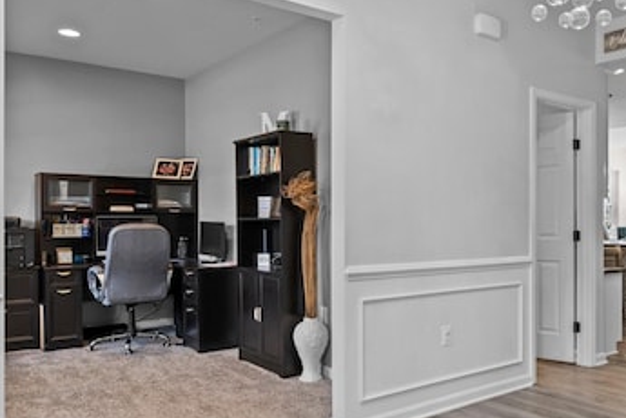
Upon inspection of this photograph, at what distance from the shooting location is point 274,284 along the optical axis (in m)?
4.55

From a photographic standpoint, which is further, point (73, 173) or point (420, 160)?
point (73, 173)

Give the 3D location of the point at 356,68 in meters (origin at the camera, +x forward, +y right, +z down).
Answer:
(3.21, 0.25, -0.77)

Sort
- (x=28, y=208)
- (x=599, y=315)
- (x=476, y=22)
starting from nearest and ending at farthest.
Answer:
(x=476, y=22), (x=599, y=315), (x=28, y=208)

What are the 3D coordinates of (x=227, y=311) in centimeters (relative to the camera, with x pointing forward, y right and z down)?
(551, -77, 96)

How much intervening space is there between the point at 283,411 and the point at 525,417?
146 cm

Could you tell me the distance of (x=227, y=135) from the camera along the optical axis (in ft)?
19.5

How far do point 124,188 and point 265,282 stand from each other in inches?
95.8

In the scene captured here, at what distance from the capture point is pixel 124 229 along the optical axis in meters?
5.21

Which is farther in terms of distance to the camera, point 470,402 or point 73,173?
point 73,173

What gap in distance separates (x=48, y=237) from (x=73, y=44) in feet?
5.98

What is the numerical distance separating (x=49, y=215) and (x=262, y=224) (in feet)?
7.14

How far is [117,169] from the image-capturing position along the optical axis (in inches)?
252

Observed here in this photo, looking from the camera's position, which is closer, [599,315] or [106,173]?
[599,315]

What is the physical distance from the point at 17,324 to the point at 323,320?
2.94 metres

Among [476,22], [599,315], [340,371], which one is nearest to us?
[340,371]

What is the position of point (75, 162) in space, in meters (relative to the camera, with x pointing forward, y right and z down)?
(6.19, -2.36, -0.46)

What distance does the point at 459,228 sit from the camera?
11.9 feet

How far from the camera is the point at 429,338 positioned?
348 centimetres

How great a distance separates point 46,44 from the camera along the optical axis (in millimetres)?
5631

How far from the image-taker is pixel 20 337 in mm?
5527

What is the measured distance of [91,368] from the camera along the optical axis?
15.8 feet

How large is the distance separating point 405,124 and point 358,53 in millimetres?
495
